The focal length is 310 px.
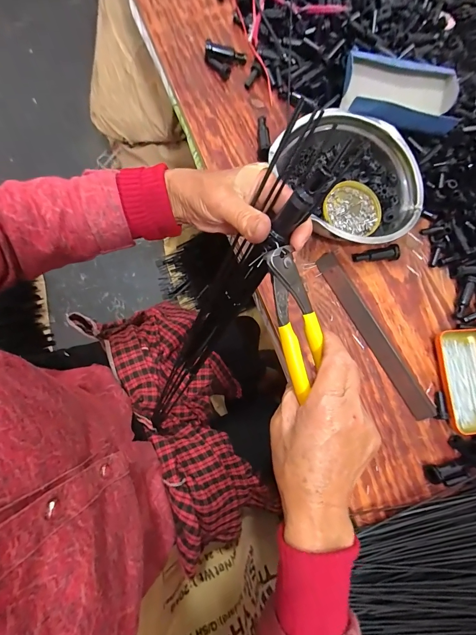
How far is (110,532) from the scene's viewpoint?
0.255m

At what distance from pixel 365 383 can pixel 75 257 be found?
40.3cm

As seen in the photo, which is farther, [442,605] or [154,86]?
[154,86]

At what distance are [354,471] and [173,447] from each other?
32.1 centimetres

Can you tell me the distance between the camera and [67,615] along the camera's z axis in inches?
6.87

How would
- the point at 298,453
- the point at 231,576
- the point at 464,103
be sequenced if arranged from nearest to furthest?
the point at 298,453 → the point at 464,103 → the point at 231,576

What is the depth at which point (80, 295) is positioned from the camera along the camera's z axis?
3.837 feet

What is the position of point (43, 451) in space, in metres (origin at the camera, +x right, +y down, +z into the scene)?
(-0.134, 0.093, 0.212)

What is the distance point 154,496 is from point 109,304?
873mm

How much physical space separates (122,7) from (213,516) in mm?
1095

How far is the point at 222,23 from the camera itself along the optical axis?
1.750 feet

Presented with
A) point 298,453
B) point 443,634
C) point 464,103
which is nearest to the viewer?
point 298,453

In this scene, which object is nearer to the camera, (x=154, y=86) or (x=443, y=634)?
(x=443, y=634)

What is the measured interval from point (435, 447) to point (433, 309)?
0.201 metres

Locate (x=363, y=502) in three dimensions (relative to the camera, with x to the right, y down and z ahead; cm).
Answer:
(16.4, 24.3, 40.0)

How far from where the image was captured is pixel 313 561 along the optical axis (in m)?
0.210

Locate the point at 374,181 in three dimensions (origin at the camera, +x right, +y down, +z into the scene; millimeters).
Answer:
(204, -202, 461)

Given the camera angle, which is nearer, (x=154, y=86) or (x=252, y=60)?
(x=252, y=60)

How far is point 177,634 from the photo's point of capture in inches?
24.69

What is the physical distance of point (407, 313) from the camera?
468mm

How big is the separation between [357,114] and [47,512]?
0.565 metres

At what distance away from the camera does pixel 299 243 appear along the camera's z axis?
9.75 inches

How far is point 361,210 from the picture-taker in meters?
0.456
